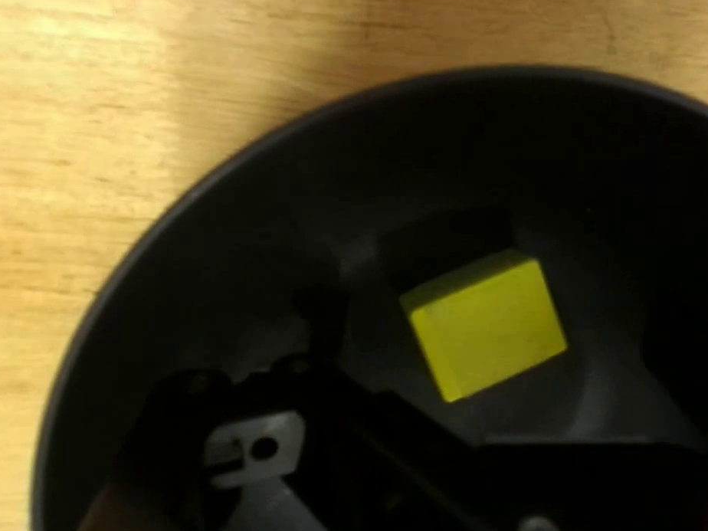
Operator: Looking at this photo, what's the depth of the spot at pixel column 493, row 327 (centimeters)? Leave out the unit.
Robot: 14.4
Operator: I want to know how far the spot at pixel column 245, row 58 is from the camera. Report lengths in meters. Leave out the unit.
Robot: 0.149
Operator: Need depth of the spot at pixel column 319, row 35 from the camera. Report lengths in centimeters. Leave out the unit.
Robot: 14.8
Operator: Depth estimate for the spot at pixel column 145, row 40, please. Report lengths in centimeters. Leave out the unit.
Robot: 14.7
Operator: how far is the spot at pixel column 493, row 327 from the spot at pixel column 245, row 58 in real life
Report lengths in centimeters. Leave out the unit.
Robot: 9.5
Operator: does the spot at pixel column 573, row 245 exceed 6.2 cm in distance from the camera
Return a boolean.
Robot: True
